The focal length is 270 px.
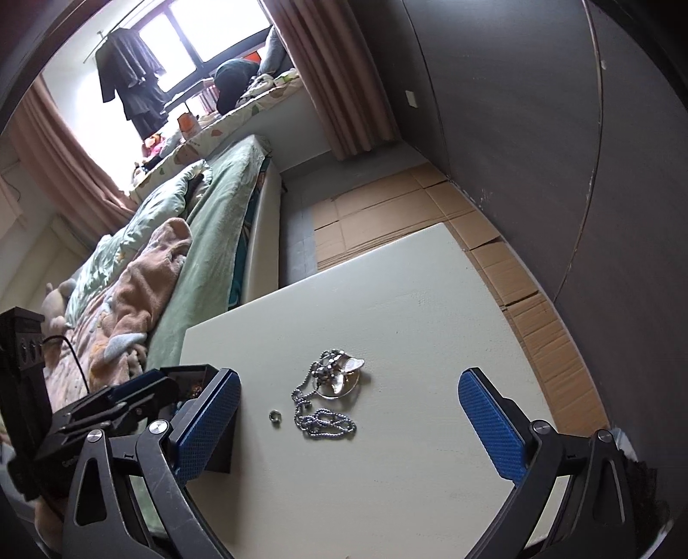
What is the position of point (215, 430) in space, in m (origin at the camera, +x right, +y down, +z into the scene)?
(-0.050, 0.051, 0.082)

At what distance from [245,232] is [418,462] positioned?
33.95 inches

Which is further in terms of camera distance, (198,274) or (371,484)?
(198,274)

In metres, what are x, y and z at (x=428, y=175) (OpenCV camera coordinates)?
(0.397, -0.599, 1.176)

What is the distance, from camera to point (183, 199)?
75.9 cm

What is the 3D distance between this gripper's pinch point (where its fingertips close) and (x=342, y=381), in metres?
0.127

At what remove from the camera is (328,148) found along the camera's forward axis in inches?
61.62

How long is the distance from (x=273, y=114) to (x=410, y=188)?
98.0cm

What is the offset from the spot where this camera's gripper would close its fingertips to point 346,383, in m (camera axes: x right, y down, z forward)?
(-0.003, 0.049, 0.120)

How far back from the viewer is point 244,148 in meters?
1.113

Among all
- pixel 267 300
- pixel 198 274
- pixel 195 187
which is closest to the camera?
pixel 267 300

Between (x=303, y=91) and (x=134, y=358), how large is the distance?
1.599 metres

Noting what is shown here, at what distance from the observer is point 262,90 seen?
49.06 inches

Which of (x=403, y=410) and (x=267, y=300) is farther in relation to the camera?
(x=267, y=300)

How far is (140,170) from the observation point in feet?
5.018

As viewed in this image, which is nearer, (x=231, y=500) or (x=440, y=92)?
(x=231, y=500)

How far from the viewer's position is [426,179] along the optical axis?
3.812 feet

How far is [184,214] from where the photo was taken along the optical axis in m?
0.761

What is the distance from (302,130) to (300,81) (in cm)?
34.5

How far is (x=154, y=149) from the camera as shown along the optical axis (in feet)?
5.611

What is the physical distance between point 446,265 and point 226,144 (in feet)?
5.533

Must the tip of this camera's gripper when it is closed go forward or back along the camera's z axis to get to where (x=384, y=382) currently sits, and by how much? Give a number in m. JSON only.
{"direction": "forward", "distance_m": 0.108}

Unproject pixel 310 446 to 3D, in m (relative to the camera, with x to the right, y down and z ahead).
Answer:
(-0.036, 0.144, 0.223)

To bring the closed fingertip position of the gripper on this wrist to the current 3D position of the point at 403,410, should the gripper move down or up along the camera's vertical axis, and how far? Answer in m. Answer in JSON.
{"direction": "down", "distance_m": 0.064}

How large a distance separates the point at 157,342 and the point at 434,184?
121.4 centimetres

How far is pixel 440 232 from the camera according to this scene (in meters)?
0.314

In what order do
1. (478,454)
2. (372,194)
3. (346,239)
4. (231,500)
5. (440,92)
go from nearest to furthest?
(478,454) < (231,500) < (440,92) < (346,239) < (372,194)
